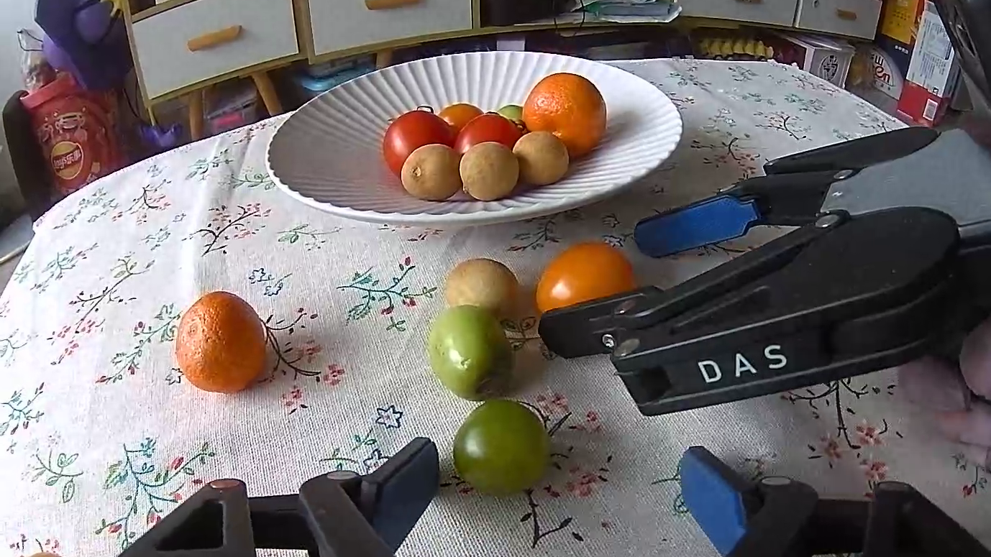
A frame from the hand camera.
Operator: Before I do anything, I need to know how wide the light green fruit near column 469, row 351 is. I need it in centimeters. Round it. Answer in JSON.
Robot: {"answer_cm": 3}
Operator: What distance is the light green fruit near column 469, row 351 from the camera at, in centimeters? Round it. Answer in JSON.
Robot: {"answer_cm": 16}
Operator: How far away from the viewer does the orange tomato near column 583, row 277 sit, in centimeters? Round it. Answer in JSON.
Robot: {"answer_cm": 19}
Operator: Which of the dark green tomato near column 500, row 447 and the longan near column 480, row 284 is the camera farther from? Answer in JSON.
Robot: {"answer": "longan"}
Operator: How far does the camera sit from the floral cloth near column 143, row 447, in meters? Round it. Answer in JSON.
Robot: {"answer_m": 0.15}
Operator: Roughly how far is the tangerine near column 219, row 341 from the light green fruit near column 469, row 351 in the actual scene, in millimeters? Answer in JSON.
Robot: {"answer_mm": 88}
